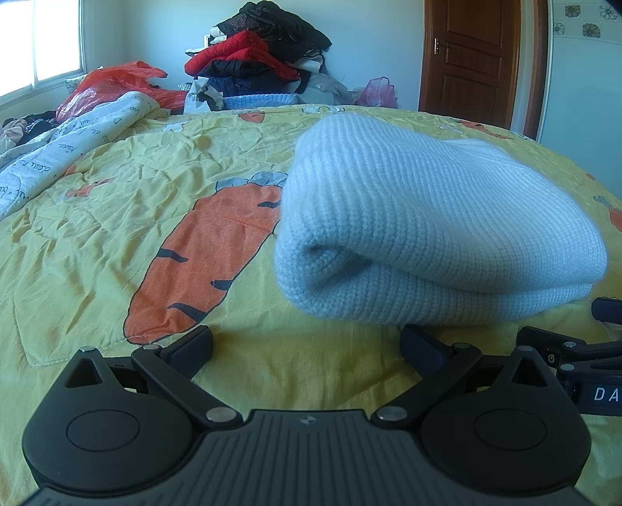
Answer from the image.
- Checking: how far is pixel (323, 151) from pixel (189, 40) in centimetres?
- approx. 267.6 centimetres
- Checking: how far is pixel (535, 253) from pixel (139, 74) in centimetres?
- approx. 108.2 centimetres
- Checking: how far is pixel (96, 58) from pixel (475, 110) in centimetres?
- approx. 331.3 centimetres
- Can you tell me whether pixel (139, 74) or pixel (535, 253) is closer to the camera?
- pixel (535, 253)
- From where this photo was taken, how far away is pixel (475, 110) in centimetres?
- approx. 197.2 centimetres
